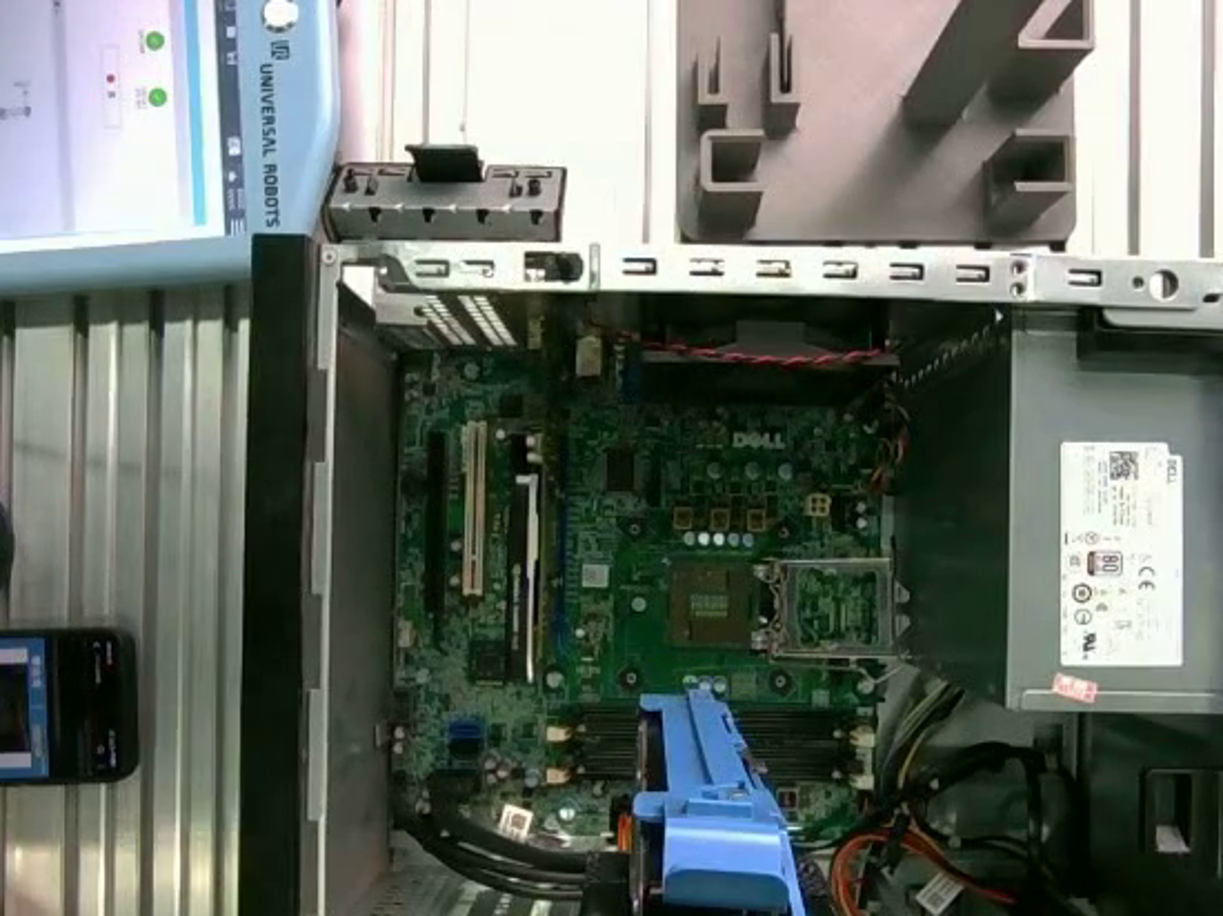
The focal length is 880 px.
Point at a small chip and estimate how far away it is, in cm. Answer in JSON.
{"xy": [592, 572], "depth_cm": 44.3}
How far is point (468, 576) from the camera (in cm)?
42.7
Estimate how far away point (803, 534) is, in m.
0.443
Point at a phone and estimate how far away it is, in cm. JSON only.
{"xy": [38, 701], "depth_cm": 44.7}
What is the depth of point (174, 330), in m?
0.461
